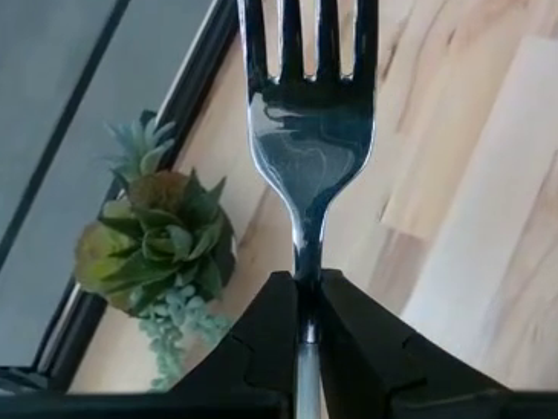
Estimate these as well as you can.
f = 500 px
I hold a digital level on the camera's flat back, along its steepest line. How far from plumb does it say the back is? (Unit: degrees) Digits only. 60
